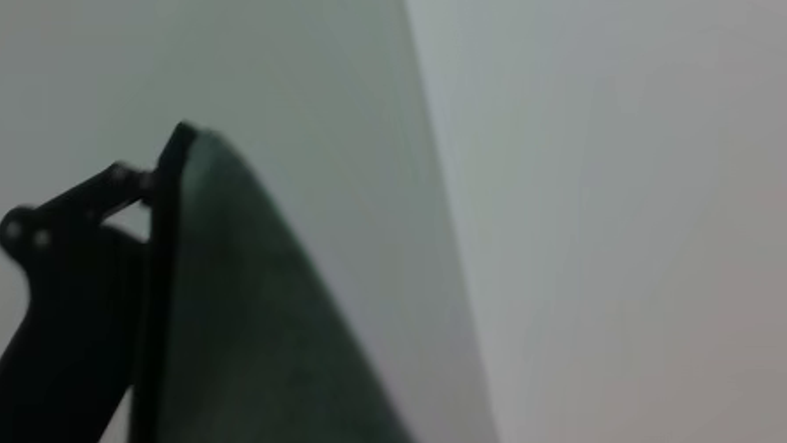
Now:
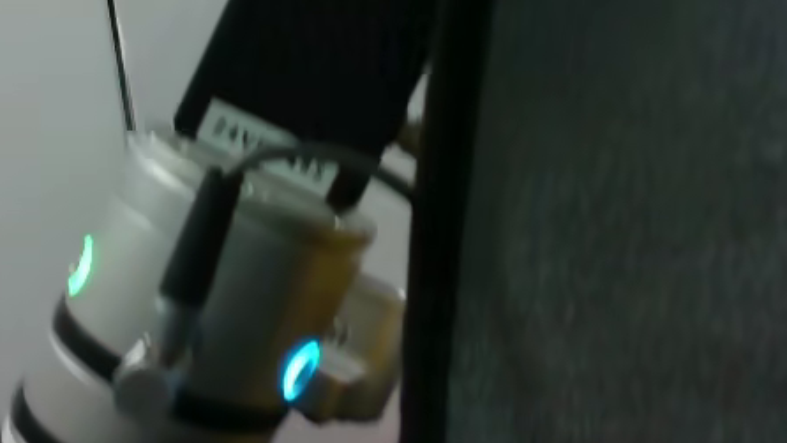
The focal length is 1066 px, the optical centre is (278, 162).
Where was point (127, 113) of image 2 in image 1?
out of view
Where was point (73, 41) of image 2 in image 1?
out of view
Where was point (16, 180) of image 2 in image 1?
out of view
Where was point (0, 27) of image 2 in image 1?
out of view
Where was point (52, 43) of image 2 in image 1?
out of view
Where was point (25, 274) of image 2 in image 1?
out of view
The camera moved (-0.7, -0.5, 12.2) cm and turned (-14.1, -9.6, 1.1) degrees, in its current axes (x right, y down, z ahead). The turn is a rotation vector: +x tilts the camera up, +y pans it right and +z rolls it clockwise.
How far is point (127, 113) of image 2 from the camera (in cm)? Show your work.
Same point in image 1: out of view, so can't triangulate
Estimated depth ≈ 65.4 cm
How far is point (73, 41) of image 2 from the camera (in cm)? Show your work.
Same point in image 1: out of view, so can't triangulate
Estimated depth ≈ 65.2 cm
